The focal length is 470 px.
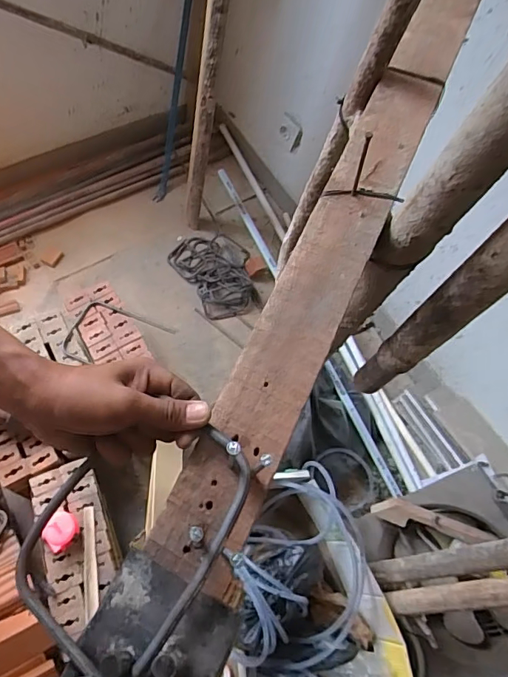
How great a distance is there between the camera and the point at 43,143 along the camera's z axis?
1.398m

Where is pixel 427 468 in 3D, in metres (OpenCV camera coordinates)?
(0.419, 0.331, 1.336)

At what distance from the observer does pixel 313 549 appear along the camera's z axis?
3.439 feet

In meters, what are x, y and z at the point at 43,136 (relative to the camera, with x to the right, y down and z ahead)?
(-0.677, -0.645, 1.368)

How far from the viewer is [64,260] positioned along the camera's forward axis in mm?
1401

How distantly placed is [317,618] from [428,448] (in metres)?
0.519

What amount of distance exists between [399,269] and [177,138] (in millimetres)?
1392

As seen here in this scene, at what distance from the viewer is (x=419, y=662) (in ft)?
3.621

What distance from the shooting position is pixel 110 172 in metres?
1.511

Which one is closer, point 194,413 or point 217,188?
point 194,413

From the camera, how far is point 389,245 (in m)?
0.428

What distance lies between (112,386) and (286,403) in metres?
0.125

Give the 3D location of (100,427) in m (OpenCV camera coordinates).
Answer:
(-0.107, 0.058, 0.301)

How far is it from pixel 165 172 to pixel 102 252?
0.383m

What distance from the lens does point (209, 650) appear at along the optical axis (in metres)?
0.274

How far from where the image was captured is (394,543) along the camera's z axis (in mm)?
1143

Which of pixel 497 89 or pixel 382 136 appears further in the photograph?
pixel 382 136

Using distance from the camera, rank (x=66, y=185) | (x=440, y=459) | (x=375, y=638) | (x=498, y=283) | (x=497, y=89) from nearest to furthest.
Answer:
(x=497, y=89) → (x=498, y=283) → (x=375, y=638) → (x=440, y=459) → (x=66, y=185)

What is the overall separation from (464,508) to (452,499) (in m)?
0.024

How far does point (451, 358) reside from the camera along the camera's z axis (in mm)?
1295

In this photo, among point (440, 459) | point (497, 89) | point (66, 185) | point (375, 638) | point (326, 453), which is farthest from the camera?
point (66, 185)

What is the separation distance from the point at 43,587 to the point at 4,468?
25.0cm

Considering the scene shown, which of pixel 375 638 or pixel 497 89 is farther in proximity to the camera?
pixel 375 638
